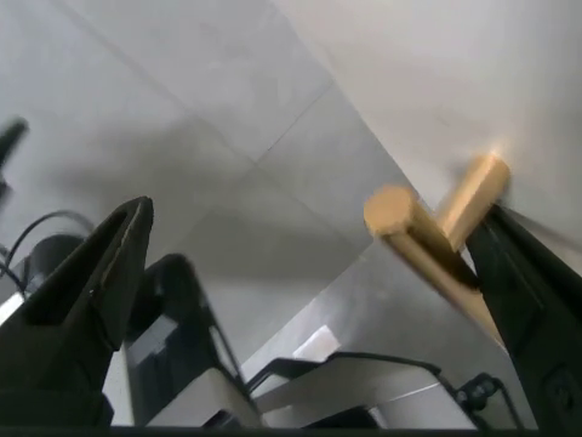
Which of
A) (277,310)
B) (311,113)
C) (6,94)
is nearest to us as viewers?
(6,94)

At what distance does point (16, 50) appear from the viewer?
44.9 cm

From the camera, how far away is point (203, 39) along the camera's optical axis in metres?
0.530

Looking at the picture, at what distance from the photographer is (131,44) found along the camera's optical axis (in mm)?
499

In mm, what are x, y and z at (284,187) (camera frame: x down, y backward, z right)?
(-57, -726, -13)

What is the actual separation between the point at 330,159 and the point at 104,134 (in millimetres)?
383

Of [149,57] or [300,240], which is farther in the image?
[300,240]

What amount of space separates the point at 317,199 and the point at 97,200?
38.9cm

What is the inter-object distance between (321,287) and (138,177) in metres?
0.508

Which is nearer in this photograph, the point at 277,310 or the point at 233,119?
the point at 233,119

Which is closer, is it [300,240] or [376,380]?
[376,380]

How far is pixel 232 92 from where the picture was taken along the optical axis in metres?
0.587

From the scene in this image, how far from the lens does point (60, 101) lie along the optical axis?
0.498 m

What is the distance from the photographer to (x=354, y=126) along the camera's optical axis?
714 millimetres

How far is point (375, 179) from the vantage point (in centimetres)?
80.3

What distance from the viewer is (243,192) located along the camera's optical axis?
0.689m

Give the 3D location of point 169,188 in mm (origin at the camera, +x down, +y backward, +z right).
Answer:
(-48, -625, -196)

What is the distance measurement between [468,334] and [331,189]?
364mm

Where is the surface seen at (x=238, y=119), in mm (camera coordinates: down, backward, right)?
(-154, -613, -83)

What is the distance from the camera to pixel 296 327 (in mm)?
956

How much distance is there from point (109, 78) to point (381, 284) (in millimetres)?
653

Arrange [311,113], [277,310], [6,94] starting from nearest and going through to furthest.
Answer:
[6,94]
[311,113]
[277,310]

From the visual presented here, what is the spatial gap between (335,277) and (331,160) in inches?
12.58
